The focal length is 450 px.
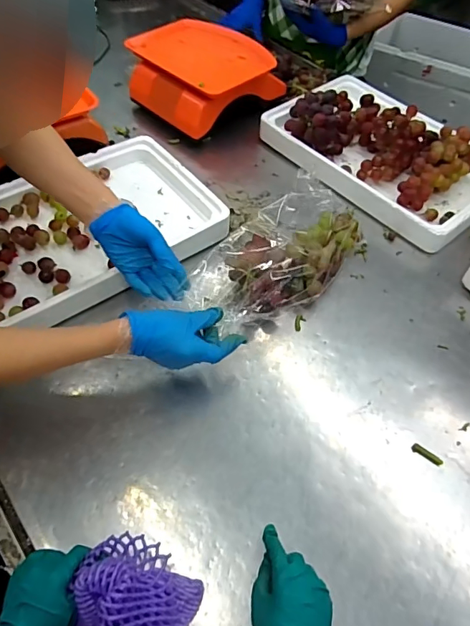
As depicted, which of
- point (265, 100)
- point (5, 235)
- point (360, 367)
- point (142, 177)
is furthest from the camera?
point (265, 100)

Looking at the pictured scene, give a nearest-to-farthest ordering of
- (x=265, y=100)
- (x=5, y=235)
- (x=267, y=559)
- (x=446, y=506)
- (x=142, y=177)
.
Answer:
(x=267, y=559) → (x=446, y=506) → (x=5, y=235) → (x=142, y=177) → (x=265, y=100)

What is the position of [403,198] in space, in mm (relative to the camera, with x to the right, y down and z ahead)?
(336, -230, 902)

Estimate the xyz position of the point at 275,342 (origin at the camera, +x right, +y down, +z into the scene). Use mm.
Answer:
(64, 47, 711)

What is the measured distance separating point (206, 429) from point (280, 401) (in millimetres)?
113

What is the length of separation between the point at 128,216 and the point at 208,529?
41.9cm

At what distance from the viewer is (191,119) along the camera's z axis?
0.993 m

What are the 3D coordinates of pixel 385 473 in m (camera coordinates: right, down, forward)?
(0.197, 0.210, 0.593)

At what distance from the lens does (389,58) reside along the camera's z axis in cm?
187.6

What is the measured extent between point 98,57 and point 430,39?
168.4cm

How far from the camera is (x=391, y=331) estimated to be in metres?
0.734

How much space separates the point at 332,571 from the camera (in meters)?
0.523

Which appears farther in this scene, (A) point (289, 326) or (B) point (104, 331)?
(A) point (289, 326)

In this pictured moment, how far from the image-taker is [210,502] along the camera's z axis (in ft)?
1.847

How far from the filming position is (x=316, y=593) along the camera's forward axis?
47.2cm

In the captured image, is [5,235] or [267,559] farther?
[5,235]

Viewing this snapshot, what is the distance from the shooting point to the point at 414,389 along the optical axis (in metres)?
0.672

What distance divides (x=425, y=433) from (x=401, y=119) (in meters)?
0.659

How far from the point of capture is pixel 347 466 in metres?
0.594

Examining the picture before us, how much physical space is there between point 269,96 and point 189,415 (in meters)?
0.876

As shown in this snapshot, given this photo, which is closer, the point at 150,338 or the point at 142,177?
the point at 150,338

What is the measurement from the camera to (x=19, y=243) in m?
0.786

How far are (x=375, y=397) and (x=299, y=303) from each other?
0.633ft
